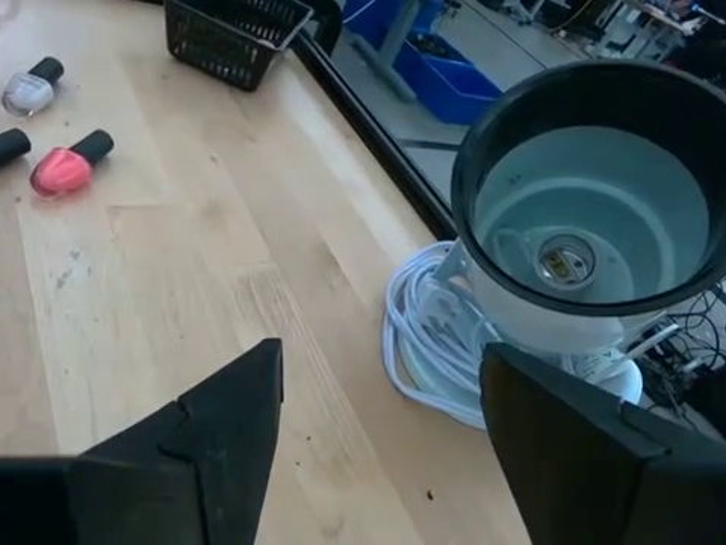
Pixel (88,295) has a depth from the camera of 9.5 inches.
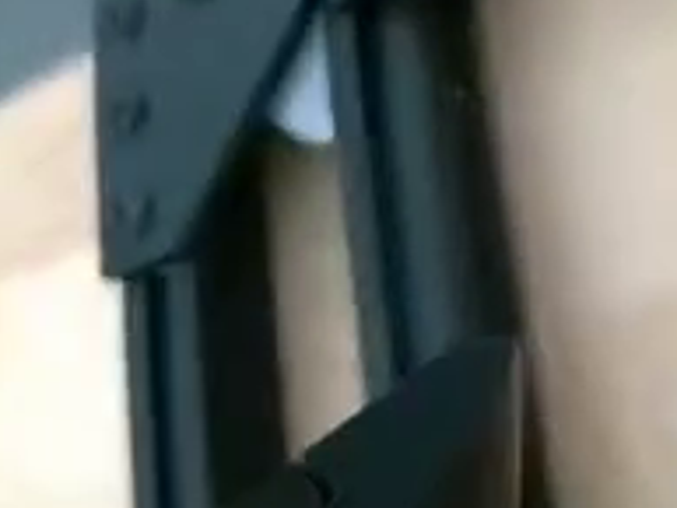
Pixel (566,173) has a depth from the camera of 7.3 inches.
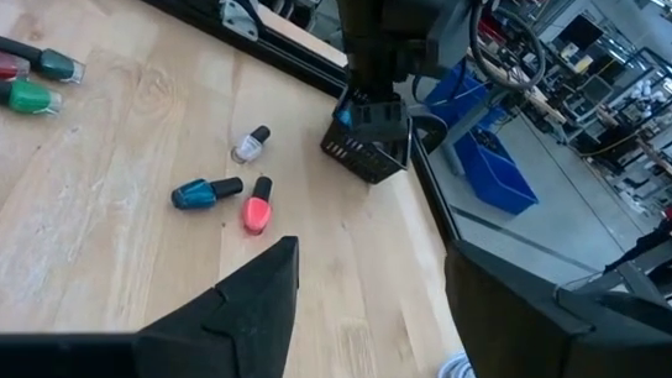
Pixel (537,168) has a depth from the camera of 173.2 inches.
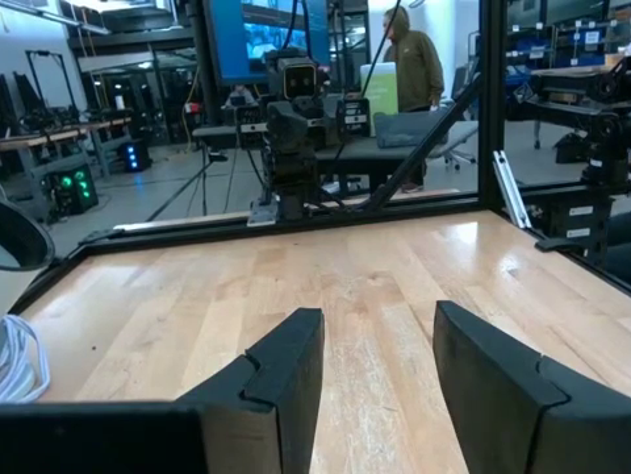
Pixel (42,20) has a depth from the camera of 183.8 inches.
